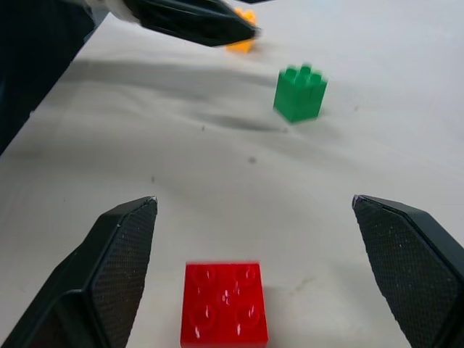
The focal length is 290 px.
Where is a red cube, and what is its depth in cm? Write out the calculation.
Position in the image: (225, 312)
Opposite edges: (183, 304), (264, 304)
Size in pixels = 264 - 183 = 81 px
Real size ≈ 3.1 cm
Depth = focal length · real size / size in pixels = 290 · 3.1 / 81 = 11.1 cm
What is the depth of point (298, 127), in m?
0.247
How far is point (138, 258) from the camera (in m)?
0.082
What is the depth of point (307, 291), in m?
0.145
